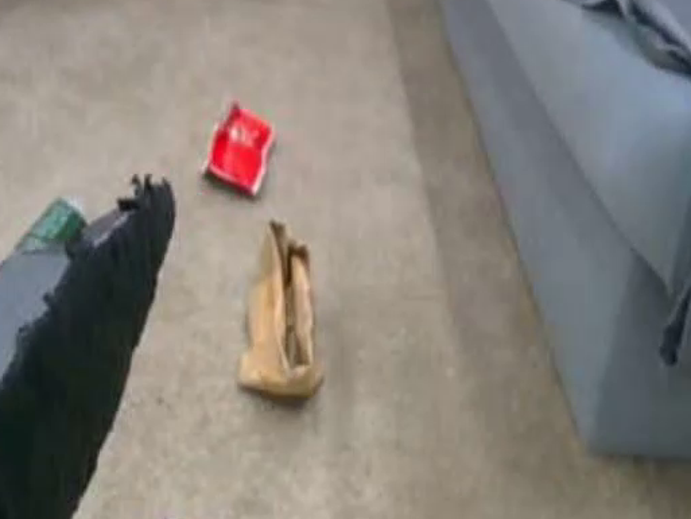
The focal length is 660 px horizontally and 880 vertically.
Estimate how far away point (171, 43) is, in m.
1.326
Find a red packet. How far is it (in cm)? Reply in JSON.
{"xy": [244, 136], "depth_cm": 96.4}
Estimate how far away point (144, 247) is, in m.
0.117
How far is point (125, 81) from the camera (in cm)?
116.1
